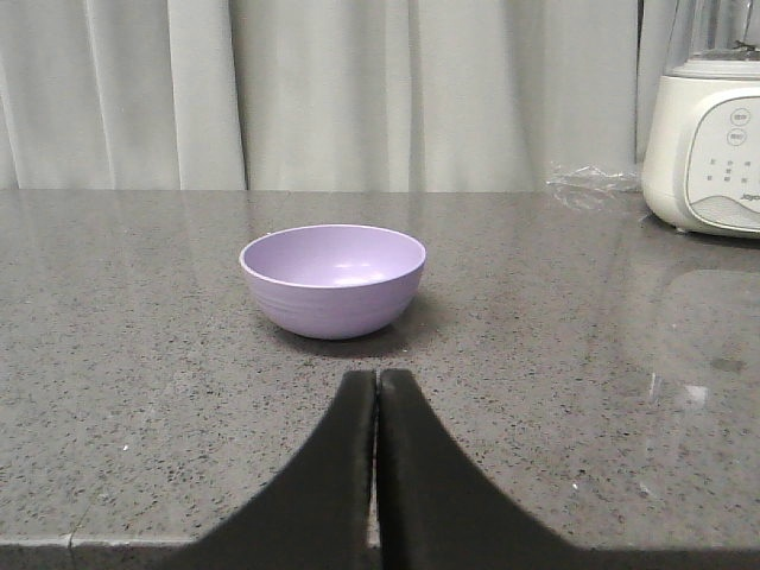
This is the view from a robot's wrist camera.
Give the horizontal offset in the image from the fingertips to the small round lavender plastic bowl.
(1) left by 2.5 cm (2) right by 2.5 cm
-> 1
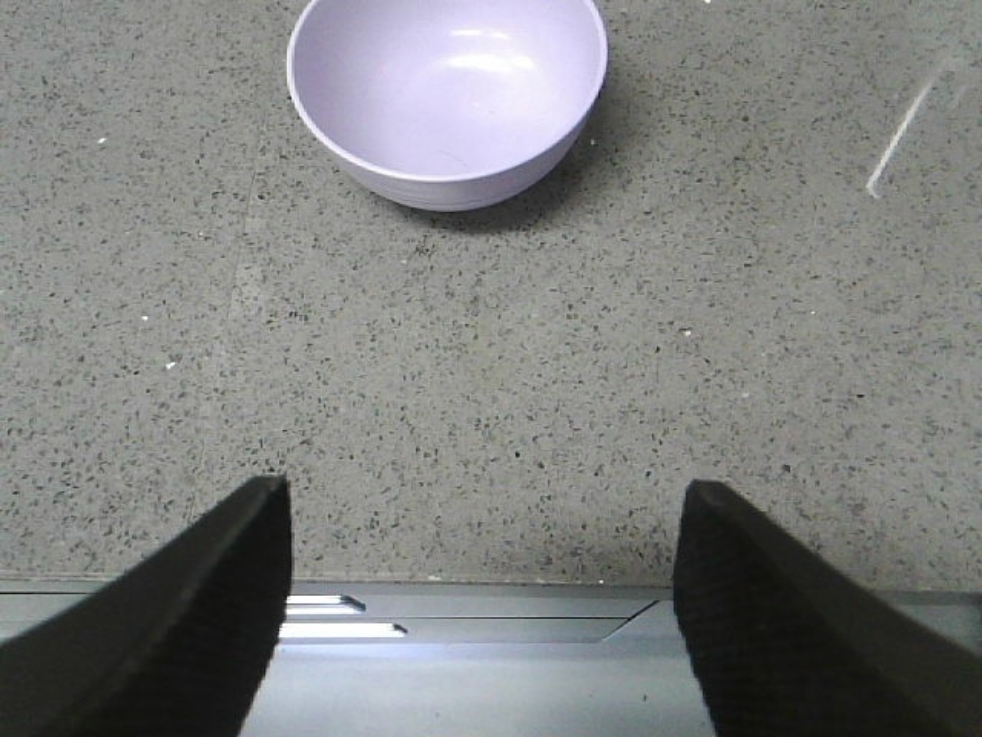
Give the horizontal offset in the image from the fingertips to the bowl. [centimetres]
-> Left by 1.6 cm.
